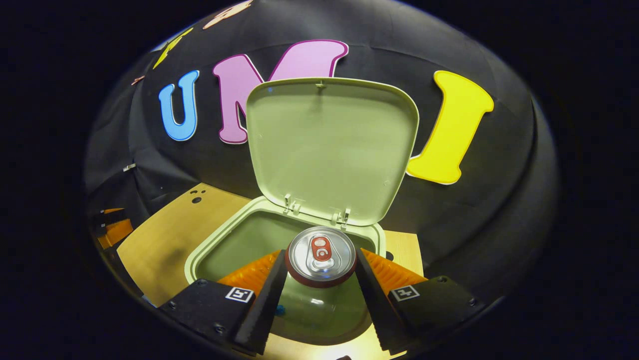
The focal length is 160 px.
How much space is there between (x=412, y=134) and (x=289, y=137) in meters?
0.13

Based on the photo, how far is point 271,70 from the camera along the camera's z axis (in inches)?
9.52

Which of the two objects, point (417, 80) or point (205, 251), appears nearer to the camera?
point (205, 251)

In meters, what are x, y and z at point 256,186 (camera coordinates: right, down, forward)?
(-0.225, 0.004, 0.545)

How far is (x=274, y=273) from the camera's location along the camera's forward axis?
0.10 metres

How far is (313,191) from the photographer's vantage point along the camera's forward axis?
0.21 m

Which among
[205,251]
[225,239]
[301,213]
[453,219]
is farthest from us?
[453,219]

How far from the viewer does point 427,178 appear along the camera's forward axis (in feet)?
1.04

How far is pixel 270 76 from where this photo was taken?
9.95 inches

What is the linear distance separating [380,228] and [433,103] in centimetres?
27.4

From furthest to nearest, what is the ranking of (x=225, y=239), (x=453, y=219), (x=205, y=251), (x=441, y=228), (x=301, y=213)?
(x=441, y=228) > (x=453, y=219) > (x=301, y=213) > (x=225, y=239) > (x=205, y=251)

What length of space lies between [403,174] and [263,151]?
0.17 meters

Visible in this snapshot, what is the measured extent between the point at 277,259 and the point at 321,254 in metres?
0.04

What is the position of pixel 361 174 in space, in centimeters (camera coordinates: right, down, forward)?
(4.7, -1.4, 17.3)

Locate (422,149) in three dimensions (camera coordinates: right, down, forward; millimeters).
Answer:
(216, -85, 276)

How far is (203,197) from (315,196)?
0.74 metres

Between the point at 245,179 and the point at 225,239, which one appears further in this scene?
the point at 245,179

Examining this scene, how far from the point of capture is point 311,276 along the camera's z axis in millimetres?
106

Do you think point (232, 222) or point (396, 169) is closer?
point (396, 169)

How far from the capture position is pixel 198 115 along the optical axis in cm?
35.7

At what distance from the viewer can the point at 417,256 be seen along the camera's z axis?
0.43 meters

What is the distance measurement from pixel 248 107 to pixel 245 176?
0.41m

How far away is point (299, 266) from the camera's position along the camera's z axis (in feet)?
0.37
